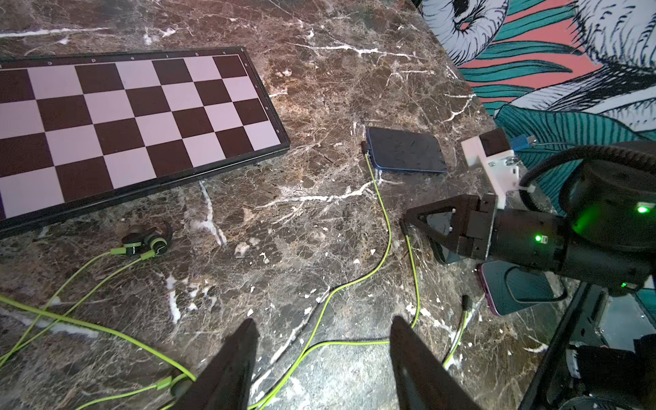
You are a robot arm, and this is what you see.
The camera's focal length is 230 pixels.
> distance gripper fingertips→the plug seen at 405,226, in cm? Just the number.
26.8
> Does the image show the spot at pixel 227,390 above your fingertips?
no
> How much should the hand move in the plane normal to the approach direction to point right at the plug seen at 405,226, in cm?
right: 12.0, down: 9.7
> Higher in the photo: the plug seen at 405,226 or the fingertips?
the plug seen at 405,226
